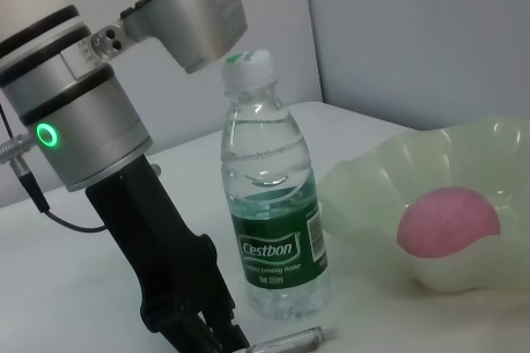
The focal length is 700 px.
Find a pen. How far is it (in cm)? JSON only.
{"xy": [306, 342], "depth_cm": 46.1}
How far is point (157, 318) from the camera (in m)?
0.394
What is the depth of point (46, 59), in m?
0.346
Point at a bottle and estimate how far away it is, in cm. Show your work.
Position in the image: (267, 168)
Edge pixels: (240, 53), (300, 316)
Apparent size = √((300 - 240)² + (316 - 53)²) = 270 px
Actual size ≈ 18.2 cm
Distance from the camera = focal length × actual size / apparent size = 700 × 18.2 / 270 = 47.2 cm
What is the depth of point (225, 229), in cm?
64.7
